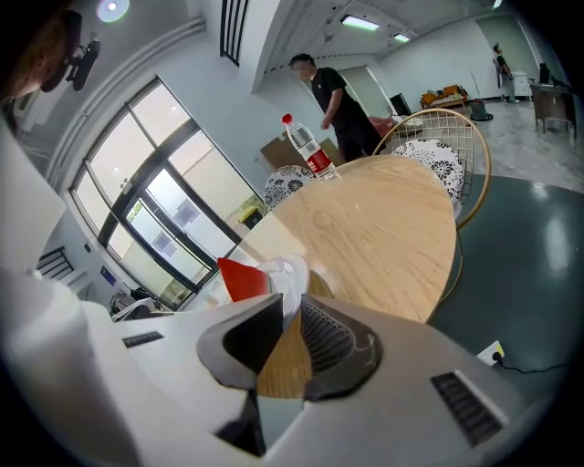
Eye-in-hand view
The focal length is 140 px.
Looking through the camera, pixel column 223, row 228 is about 2668mm away.
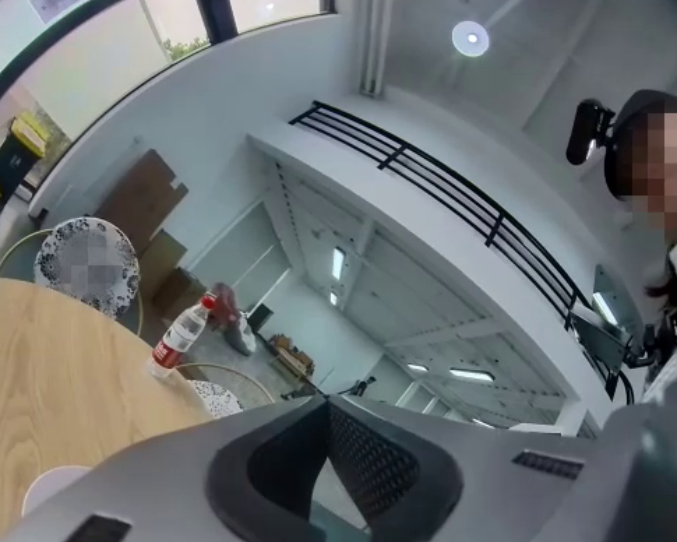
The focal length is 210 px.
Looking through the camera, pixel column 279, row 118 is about 2644mm away.
